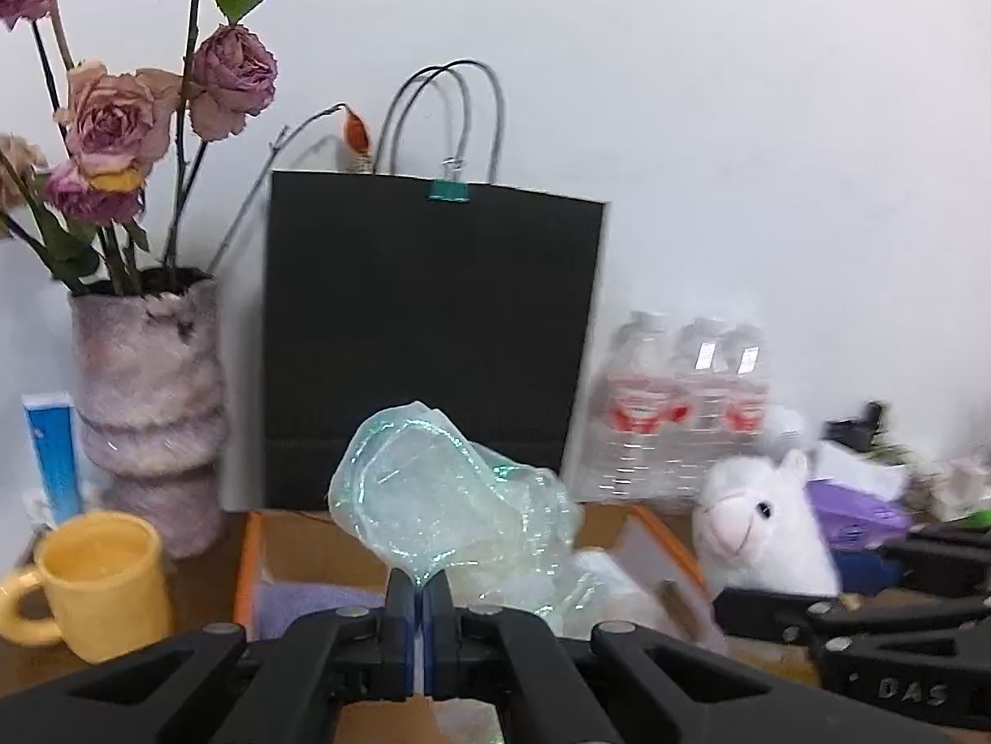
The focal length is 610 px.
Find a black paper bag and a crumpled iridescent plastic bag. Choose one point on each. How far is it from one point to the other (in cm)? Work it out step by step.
Black paper bag: at (429, 342), depth: about 45.0 cm
Crumpled iridescent plastic bag: at (457, 515), depth: about 15.3 cm
Offset in the image plane: about 8.9 cm
Depth offset = 45.0 - 15.3 = 29.7 cm
Distance = sqrt(offset in the image plane^2 + depth offset^2) = sqrt(8.9^2 + 29.7^2) = 31.0 cm
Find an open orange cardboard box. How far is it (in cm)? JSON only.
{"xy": [248, 580], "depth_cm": 37.8}
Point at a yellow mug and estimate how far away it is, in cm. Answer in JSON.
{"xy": [96, 584], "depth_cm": 35.1}
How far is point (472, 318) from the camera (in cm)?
44.8
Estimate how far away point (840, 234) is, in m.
0.589
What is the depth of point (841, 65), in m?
0.496
